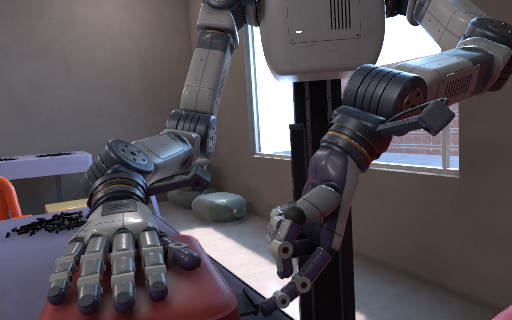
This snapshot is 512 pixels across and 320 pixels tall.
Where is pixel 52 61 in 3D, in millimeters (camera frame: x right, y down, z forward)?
(-2229, -1079, 4160)

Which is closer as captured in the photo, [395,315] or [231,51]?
[231,51]

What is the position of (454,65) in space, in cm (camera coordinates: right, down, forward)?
(24.3, -11.6, 46.5)

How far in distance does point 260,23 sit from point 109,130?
3998mm

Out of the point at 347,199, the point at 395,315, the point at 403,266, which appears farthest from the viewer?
the point at 403,266

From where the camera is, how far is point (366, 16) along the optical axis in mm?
842

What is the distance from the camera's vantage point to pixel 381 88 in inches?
15.76

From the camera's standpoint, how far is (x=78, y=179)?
4.35m

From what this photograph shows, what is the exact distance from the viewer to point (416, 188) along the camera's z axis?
207.4cm

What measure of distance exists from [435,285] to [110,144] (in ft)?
6.74

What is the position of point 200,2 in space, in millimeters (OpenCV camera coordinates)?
(-656, -1861, 4487)

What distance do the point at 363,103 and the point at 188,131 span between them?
425 millimetres

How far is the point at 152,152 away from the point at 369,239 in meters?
2.14

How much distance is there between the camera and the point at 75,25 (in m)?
4.25

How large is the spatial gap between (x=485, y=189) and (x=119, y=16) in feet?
13.83

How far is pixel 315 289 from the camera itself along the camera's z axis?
43.42 inches

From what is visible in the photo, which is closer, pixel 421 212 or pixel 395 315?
pixel 395 315

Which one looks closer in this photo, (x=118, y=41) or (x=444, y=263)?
(x=444, y=263)

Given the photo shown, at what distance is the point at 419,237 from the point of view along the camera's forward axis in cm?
209.0

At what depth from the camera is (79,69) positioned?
4292 mm

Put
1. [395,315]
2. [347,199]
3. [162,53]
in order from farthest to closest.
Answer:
[162,53], [395,315], [347,199]

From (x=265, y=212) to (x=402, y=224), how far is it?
1.62 meters

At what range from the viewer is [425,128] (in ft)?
1.09
